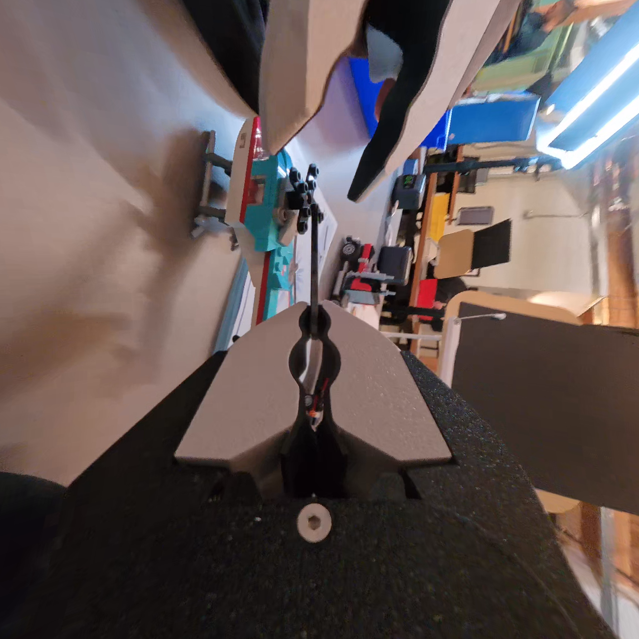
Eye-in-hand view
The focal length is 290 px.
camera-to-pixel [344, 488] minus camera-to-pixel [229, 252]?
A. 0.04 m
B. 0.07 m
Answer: A. 0.04 m
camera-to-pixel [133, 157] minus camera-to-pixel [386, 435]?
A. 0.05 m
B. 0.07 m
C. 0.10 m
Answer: A. 0.05 m
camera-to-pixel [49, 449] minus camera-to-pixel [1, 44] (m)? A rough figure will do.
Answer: 0.02 m
